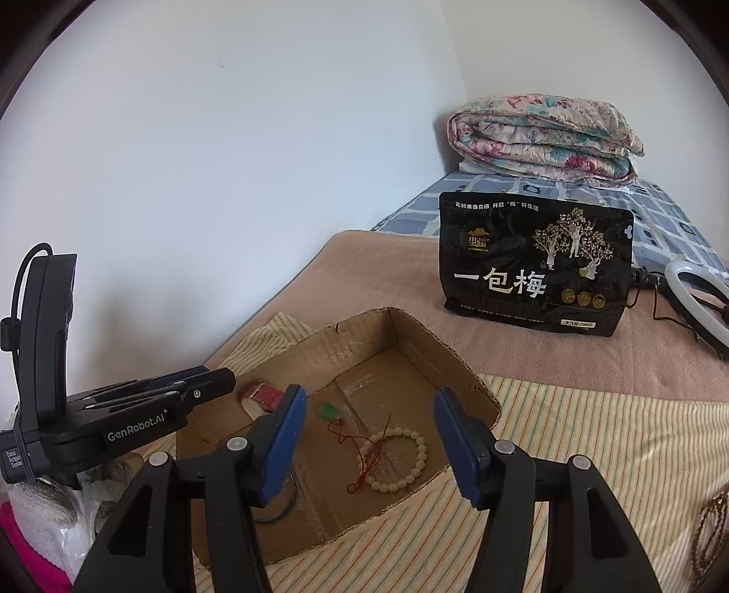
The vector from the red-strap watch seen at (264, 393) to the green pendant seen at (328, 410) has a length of 7 cm.
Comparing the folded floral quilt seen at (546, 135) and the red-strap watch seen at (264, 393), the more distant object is the folded floral quilt.
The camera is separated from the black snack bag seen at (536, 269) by 27 cm.
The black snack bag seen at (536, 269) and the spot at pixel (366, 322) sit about 20 cm from each other.
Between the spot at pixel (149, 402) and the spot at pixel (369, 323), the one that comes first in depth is the spot at pixel (149, 402).
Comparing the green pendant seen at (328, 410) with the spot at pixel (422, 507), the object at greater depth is the green pendant seen at (328, 410).
